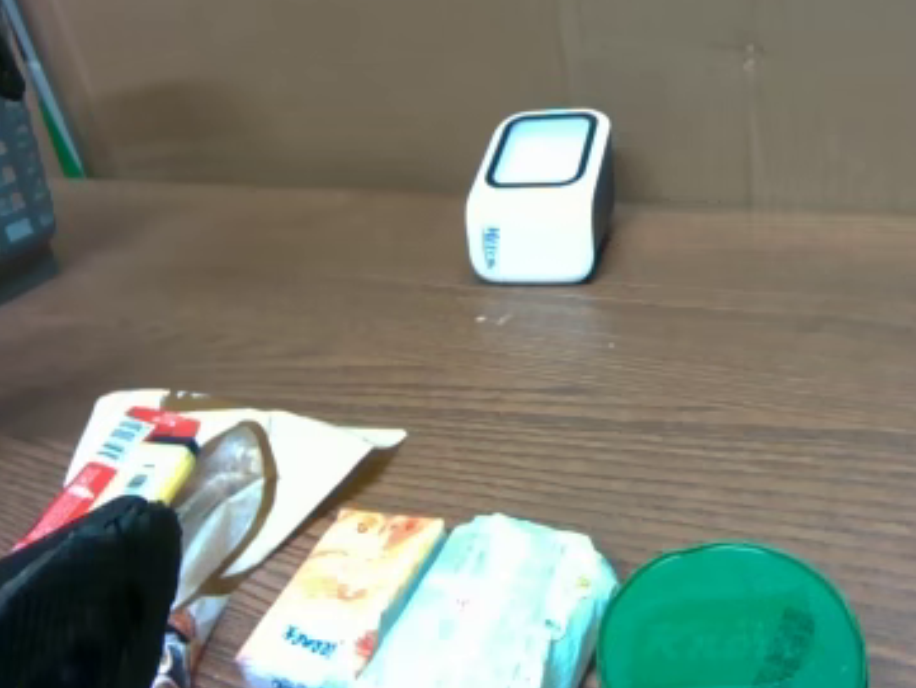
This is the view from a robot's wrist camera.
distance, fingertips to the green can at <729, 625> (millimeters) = 133
